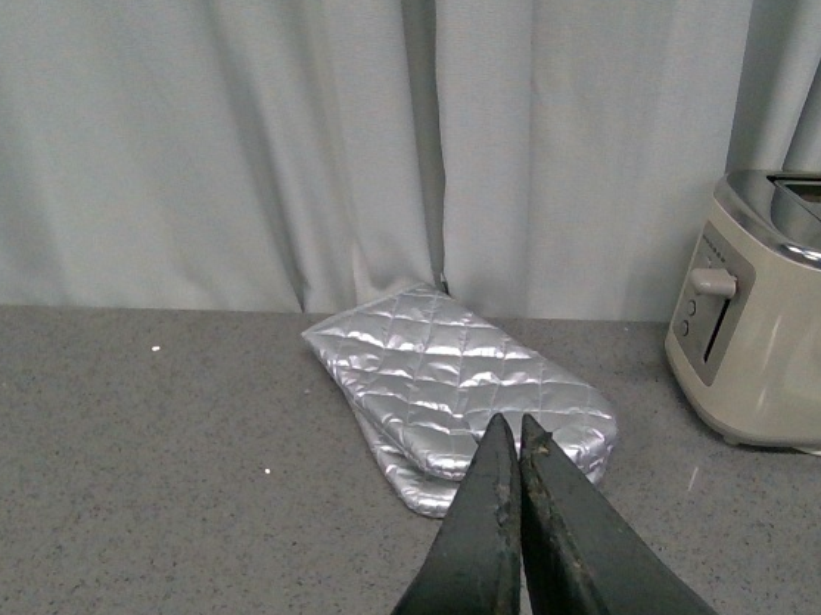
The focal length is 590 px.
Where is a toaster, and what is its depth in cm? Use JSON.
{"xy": [793, 339], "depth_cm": 41.3}
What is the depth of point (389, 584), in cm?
37.6
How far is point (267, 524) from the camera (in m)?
0.41
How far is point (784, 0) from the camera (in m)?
0.47
